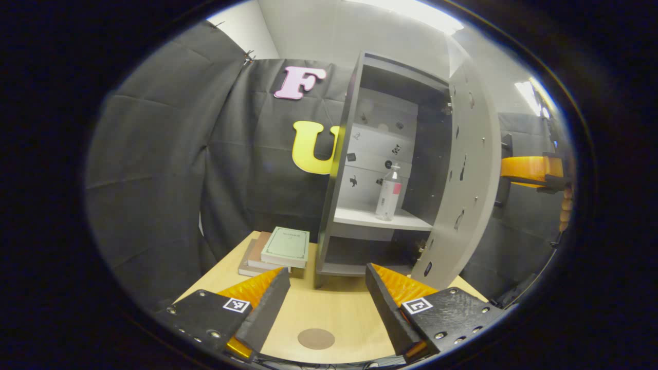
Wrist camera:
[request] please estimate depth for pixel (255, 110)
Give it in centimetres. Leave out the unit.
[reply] 84.8
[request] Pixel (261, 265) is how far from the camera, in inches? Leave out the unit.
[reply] 20.9
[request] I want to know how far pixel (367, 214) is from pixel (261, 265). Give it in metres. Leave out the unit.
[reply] 0.460
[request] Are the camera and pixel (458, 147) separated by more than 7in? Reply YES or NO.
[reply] YES
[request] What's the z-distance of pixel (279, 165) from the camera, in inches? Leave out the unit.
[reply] 35.0
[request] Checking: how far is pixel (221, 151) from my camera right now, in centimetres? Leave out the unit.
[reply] 82.7
